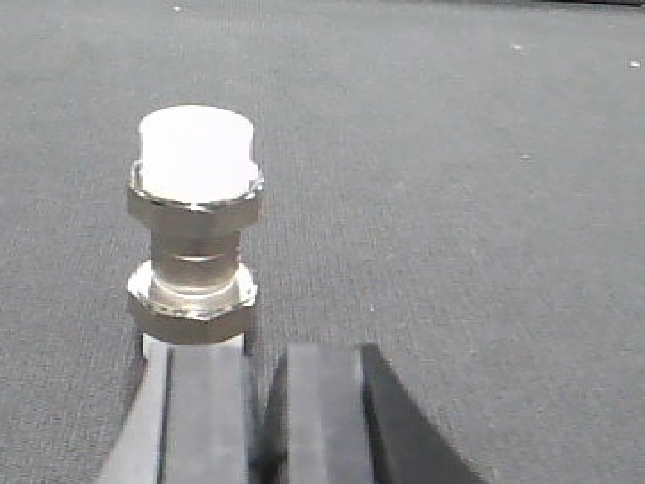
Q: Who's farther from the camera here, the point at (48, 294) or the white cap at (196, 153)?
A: The farther one is the point at (48, 294).
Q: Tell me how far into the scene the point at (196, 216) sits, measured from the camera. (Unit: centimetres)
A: Its depth is about 28.8 cm.
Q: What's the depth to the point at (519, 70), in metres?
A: Roughly 0.703 m from the viewpoint.
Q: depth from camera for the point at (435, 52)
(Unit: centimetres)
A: About 73.8 cm from the camera.
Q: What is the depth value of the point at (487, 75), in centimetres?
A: 69.1 cm, roughly.
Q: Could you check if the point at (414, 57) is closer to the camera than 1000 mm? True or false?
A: true
